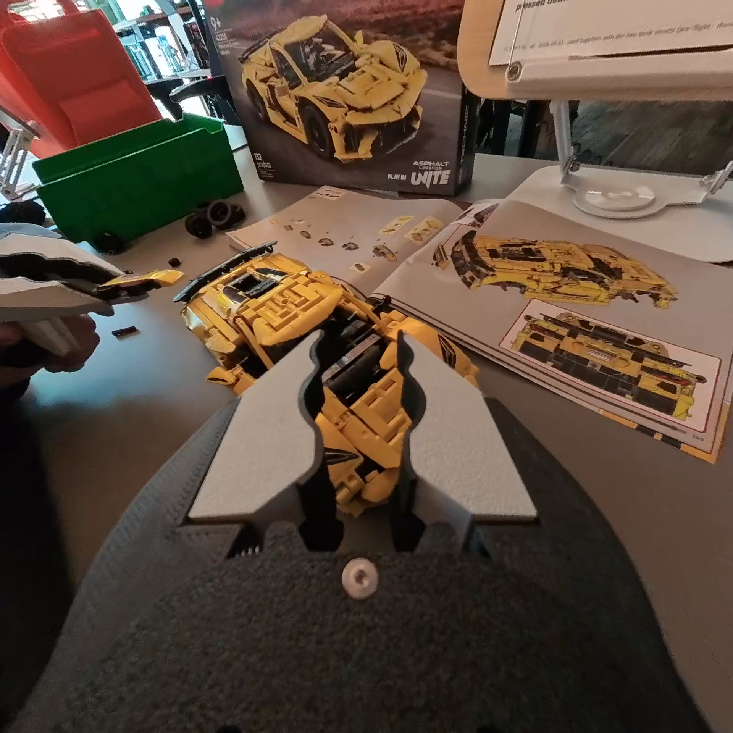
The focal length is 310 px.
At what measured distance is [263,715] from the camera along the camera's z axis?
3.7 cm

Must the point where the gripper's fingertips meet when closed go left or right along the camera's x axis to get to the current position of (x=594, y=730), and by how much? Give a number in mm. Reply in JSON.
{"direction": "right", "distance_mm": 28}

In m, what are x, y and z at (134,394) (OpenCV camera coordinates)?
(-0.212, 0.026, 0.281)

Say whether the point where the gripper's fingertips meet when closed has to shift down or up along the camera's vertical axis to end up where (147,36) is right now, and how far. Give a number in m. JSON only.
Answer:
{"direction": "up", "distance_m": 3.199}

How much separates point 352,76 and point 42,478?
525mm

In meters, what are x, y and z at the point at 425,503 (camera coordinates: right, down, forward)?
(0.013, 0.031, 0.070)

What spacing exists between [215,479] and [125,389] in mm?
289

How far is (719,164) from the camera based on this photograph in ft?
5.21

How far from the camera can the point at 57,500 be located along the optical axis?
0.735 ft

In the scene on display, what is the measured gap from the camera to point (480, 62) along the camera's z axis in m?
0.29

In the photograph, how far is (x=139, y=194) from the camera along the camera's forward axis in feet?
1.56

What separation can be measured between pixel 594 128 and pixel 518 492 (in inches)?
117.30

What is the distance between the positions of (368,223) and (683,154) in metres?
2.41

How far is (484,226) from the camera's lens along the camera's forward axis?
0.32 metres

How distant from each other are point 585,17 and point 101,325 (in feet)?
1.76

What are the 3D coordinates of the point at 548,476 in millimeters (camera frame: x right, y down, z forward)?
(41, 25, 70)

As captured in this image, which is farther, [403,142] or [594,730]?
[403,142]

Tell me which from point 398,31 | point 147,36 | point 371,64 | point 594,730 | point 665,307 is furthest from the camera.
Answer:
point 147,36

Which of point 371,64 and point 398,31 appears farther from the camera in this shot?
point 371,64

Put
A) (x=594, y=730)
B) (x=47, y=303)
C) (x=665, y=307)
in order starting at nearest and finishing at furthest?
(x=594, y=730)
(x=47, y=303)
(x=665, y=307)

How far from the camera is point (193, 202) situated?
531 millimetres

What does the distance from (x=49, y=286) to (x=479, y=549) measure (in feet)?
0.82

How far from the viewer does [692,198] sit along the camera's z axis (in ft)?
1.05

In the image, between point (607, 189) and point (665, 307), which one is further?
point (607, 189)

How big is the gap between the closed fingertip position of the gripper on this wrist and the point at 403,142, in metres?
0.38

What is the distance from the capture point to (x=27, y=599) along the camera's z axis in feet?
0.56

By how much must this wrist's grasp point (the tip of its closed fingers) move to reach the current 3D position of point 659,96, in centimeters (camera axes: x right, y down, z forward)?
(21.1, -17.9, 6.8)
